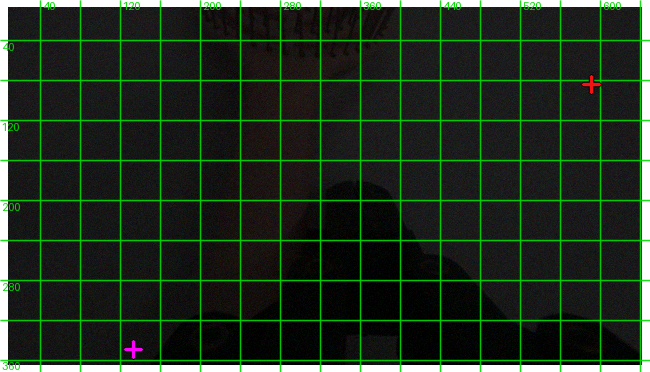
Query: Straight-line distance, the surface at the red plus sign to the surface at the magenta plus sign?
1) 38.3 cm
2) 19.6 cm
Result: 2
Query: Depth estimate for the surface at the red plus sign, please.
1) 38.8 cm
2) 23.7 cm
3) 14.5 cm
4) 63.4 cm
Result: 3
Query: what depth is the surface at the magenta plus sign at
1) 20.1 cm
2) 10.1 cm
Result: 2
